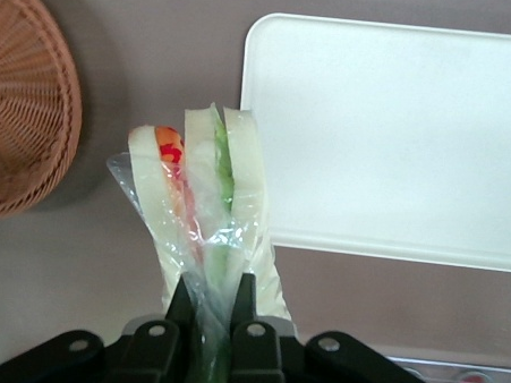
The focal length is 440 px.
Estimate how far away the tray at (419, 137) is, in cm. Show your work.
Actual span ≈ 27.1 cm
Edge pixels: (411, 259), (432, 28)
Span in pixels = √((432 − 411)² + (259 − 28)²) = 232 px
Depth = focal length × actual span / span in pixels = 440 × 27.1 / 232 = 51.4 cm
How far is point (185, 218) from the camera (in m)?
0.162
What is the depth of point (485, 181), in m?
0.497
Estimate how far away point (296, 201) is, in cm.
52.2
